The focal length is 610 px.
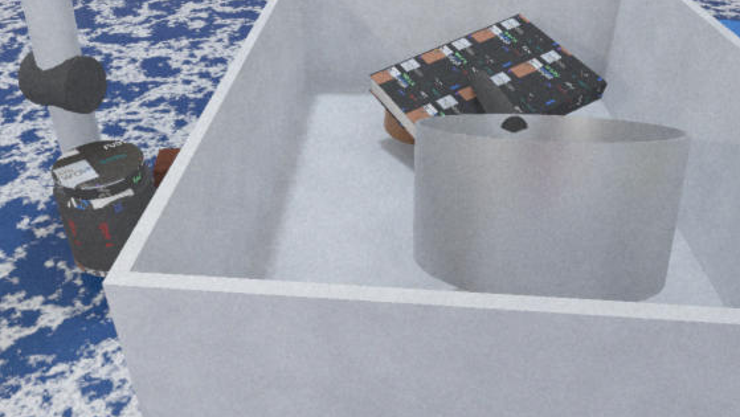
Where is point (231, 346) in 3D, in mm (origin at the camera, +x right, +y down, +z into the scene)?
(-66, 65, 285)

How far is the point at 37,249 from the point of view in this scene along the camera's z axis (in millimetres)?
546

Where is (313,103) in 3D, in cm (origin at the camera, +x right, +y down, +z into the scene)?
(-7.5, -13.7, 79.6)

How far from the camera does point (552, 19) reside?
78.3 centimetres

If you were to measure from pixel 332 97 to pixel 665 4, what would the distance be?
0.385 metres

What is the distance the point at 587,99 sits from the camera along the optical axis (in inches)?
26.77

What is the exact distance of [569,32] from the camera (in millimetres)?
792

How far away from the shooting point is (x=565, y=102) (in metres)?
0.659

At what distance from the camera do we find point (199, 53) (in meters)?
0.946

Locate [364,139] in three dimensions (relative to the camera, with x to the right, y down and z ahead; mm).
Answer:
(-7, -81, 720)

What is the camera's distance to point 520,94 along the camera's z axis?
664 millimetres

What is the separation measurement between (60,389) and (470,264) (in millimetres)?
300

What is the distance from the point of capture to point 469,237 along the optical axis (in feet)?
1.239

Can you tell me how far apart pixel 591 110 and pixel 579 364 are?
573mm

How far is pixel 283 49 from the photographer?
65.9cm
